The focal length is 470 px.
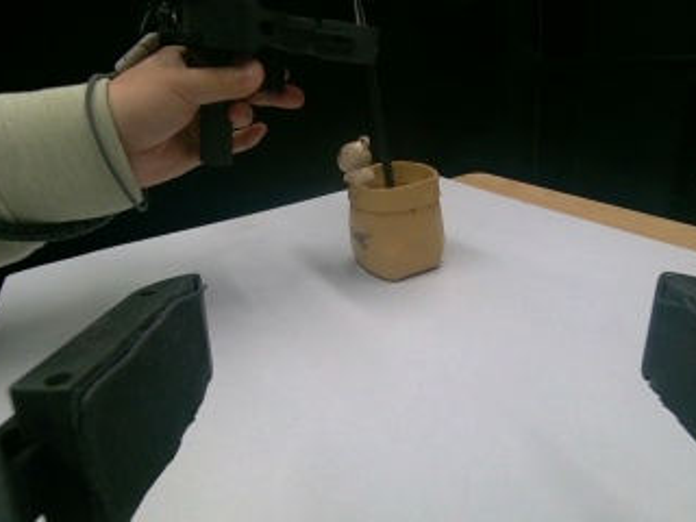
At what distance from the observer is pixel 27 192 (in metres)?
0.315

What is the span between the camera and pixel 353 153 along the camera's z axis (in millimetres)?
372

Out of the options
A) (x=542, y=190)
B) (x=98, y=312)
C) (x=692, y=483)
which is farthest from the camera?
(x=542, y=190)

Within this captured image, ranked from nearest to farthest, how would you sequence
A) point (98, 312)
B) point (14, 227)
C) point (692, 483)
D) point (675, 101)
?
point (692, 483)
point (14, 227)
point (98, 312)
point (675, 101)

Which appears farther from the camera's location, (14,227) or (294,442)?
(14,227)

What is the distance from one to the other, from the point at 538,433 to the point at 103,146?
0.304 m

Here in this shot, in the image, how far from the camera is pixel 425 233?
14.26 inches

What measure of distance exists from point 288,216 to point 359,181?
0.628ft

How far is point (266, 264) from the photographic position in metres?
0.435

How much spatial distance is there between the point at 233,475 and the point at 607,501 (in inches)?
6.33

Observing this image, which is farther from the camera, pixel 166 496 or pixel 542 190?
pixel 542 190

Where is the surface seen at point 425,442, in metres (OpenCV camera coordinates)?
(0.037, 0.086, 0.222)

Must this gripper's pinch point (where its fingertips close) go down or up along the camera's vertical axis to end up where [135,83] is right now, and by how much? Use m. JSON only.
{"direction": "up", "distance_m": 0.120}

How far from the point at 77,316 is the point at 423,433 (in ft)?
0.978

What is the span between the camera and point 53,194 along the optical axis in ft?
1.045

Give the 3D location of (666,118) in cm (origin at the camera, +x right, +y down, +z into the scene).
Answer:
(93.1, -41.7, 130.7)

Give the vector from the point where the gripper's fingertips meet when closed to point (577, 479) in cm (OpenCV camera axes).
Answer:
(8.0, 8.6, 8.0)

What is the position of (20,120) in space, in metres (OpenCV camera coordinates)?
(-0.200, -0.086, 0.304)

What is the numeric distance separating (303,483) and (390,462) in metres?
0.040

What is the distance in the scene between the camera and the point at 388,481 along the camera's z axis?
20.5 centimetres

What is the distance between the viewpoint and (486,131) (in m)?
1.354

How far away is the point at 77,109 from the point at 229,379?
7.61 inches

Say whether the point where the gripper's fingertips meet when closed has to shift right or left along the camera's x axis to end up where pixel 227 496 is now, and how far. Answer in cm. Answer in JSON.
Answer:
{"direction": "left", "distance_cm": 6.9}

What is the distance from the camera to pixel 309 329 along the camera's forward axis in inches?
12.86

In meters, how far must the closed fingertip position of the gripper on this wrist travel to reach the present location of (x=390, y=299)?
0.240

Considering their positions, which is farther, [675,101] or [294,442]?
[675,101]

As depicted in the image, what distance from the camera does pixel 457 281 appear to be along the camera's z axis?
1.191ft
